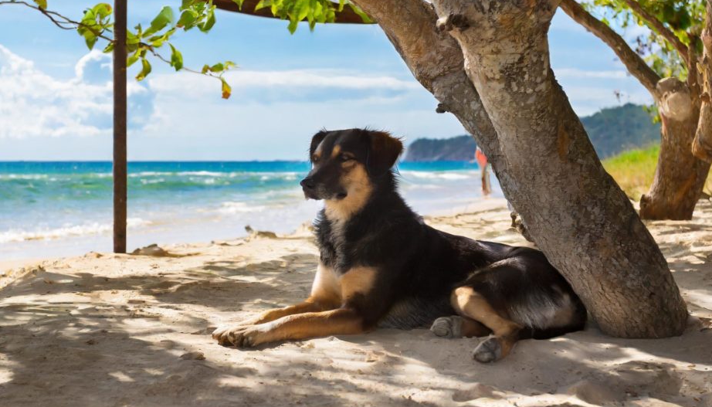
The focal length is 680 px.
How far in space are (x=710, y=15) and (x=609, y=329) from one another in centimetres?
267

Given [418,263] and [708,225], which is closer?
[418,263]

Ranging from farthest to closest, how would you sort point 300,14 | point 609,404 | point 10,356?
point 300,14 > point 10,356 > point 609,404

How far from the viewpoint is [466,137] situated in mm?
79033

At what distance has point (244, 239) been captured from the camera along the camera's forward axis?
938 cm

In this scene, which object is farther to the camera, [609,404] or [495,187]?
[495,187]

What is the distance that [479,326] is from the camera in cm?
396

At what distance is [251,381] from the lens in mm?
3167

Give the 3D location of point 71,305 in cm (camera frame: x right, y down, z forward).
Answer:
(-202, 72, 482)

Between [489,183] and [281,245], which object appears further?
[489,183]

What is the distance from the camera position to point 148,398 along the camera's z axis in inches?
116

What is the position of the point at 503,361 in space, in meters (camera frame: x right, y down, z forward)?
(0.76, 0.82, 3.50)

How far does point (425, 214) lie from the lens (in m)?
15.2

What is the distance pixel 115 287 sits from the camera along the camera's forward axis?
221 inches

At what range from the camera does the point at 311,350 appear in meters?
3.72

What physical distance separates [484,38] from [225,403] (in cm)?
196

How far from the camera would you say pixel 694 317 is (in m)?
4.01

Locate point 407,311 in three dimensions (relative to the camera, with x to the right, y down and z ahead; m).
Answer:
(0.33, 0.68, 4.30)

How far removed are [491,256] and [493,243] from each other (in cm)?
24

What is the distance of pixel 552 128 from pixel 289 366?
1.79 m

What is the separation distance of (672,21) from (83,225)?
43.2ft

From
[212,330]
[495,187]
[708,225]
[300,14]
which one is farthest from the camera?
[495,187]

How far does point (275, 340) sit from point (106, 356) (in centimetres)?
91
